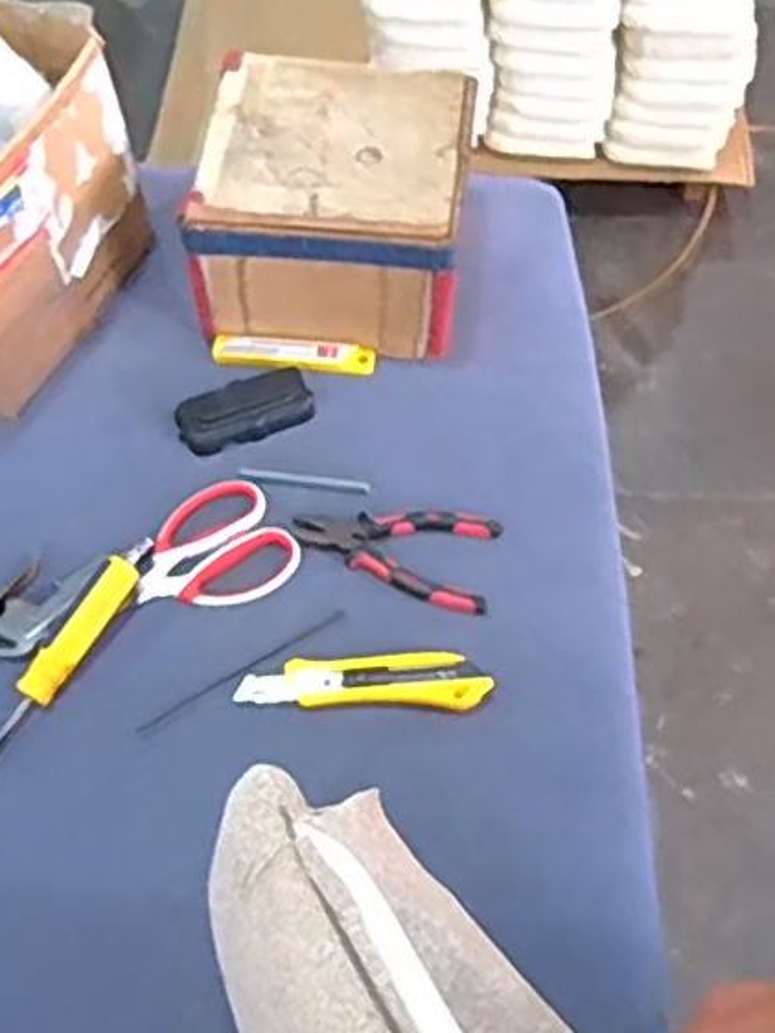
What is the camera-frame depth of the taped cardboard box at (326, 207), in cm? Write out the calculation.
Edges: (326, 61), (326, 345)
True size parallel to the image plane: about 24.0 cm
Apparent size = 345 - 61 = 284 px
Focal length: about 1060 px
Depth = focal length * true size / apparent size = 1060 * 24.0 / 284 = 89.6 cm
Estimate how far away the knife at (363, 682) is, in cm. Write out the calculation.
Edges: (244, 677), (495, 683)
True size parallel to the image plane: about 17.3 cm
Apparent size = sqrt((495 - 244)^2 + (683 - 677)^2) = 251 px
Depth = focal length * true size / apparent size = 1060 * 17.3 / 251 = 73.1 cm
